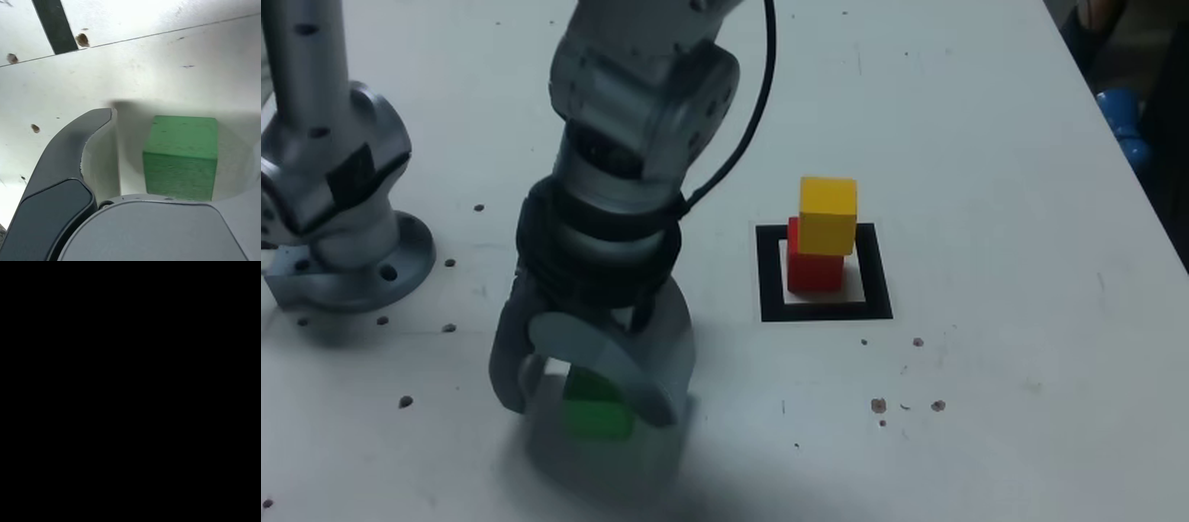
How far away does the small green cube located at (181, 156) sit from the point where this was shot? Say it as you would aloud. Answer: Five inches.
In this picture, how far from the camera is the surface at (199, 160)? Say it as you would aloud. Answer: Four inches.
Would you say the surface at (195, 146) lies more than 2 inches from where the camera is? Return a boolean. Answer: True
What's the camera depth reading for the surface at (199, 166)? Say it as you would aloud. Answer: Five inches.
Give the depth of the surface at (169, 22) relative to the camera. Say it as you would aloud. Answer: Five inches.
what is distance of the surface at (139, 59) to the camera
Say it as you would aloud. Answer: Five inches.
